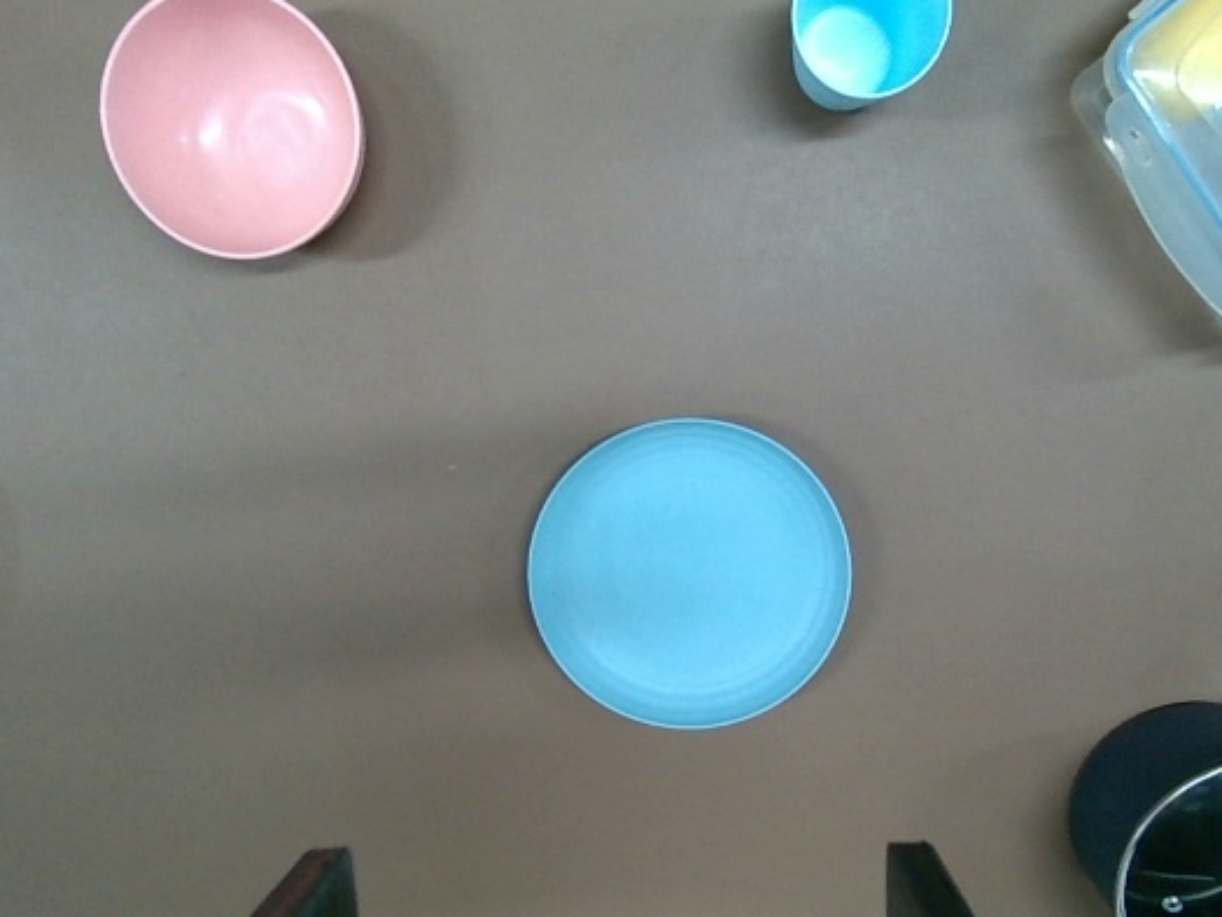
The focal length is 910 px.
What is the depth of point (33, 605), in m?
0.59
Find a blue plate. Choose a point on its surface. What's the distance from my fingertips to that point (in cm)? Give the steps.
Where the fingertips would meet: at (625, 857), depth ≈ 16.4 cm
Blue plate: at (691, 572), depth ≈ 58.2 cm
Ahead = object depth − fingertip depth = 58.2 − 16.4 = 41.8 cm
Right of the fingertips ≈ 1.5 cm
Down from the fingertips ≈ -3.1 cm
Distance = √(ahead² + right² + down²) = √(41.8² + 1.5² + (-3.1)²) = 41.9 cm
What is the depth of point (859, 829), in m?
0.62
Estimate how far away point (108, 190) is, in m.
0.53
